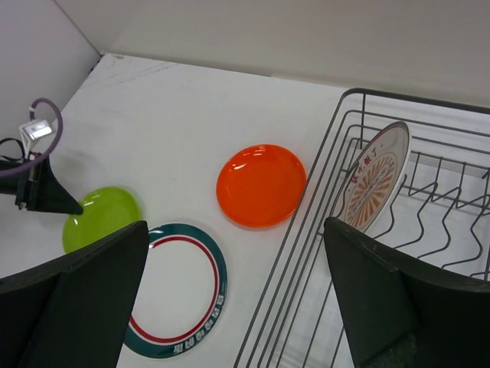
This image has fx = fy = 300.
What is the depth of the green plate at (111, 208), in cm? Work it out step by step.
True span ≈ 14.8 cm
Edges: (62, 231), (133, 197)
Span in pixels = √((133 − 62)² + (231 − 197)²) = 79 px
Distance from the camera = focal length × true span / span in pixels = 300 × 14.8 / 79 = 56.2 cm
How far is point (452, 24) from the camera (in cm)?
39.5
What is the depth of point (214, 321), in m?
0.423
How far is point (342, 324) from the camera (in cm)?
39.5
